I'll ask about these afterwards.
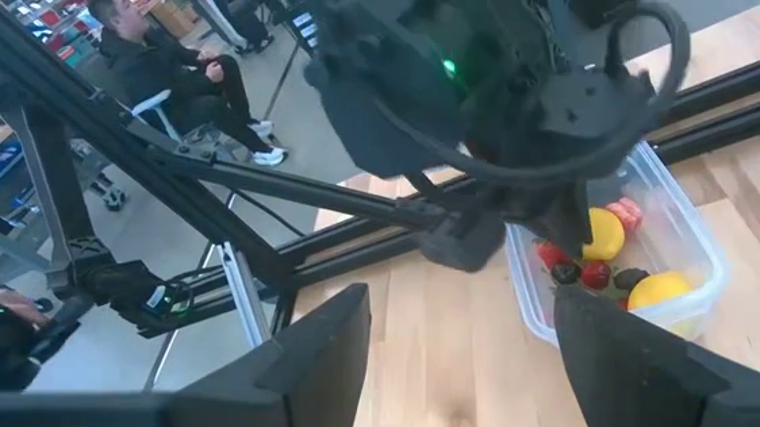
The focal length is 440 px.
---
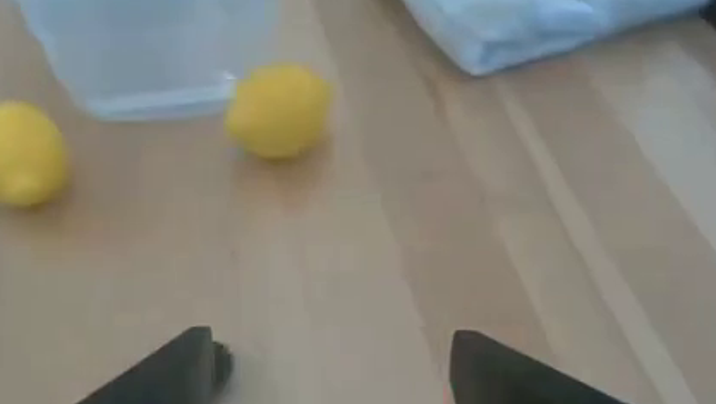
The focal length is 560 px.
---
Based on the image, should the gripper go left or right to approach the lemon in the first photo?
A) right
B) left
A)
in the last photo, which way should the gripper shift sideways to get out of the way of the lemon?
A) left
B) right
B)
